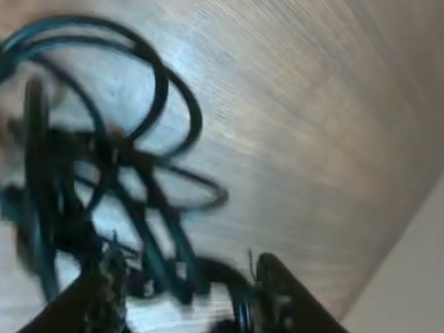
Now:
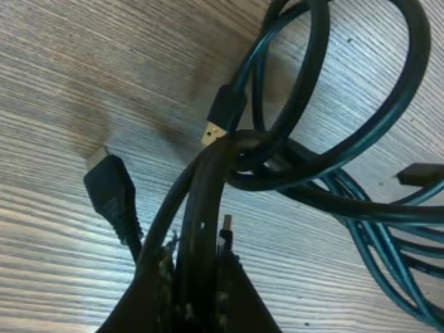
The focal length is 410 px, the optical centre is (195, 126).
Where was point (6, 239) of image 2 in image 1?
out of view
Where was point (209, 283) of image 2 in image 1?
on the gripper
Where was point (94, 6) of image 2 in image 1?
out of view
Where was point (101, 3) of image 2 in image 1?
out of view
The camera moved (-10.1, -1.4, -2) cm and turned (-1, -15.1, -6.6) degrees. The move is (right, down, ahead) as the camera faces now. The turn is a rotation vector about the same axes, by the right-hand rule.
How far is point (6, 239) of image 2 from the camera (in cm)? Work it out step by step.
Match in image 1: out of view, so can't triangulate
Estimated depth ≈ 21.5 cm
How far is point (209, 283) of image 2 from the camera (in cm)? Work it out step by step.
Match in image 1: it moves with the camera, so can't triangulate
Estimated depth ≈ 8.6 cm
